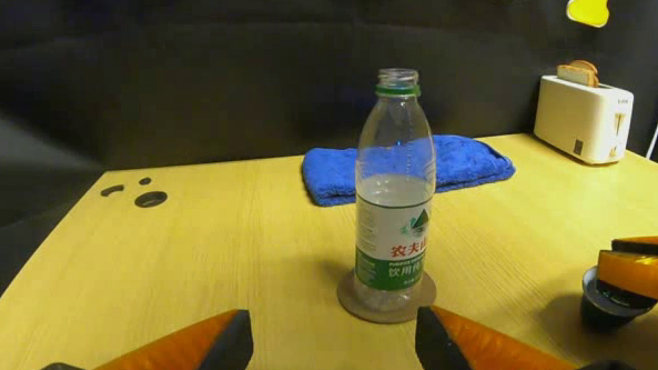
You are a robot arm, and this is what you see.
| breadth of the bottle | 2 in |
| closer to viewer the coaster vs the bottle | The bottle |
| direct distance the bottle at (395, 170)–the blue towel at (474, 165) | 14 in |
